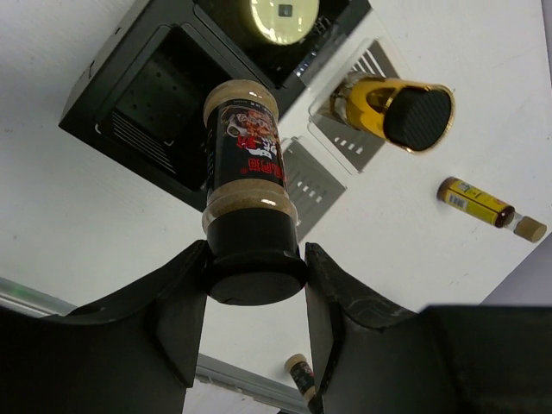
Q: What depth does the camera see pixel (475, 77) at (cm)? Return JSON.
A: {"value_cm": 47.7}
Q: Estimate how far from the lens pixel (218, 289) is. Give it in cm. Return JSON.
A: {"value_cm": 12.9}
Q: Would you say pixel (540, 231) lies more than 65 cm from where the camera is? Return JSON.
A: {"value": false}
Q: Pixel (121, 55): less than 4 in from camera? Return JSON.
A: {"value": false}
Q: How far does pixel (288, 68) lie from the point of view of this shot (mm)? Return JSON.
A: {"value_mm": 230}
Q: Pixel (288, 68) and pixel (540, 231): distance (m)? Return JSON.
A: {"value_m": 0.427}
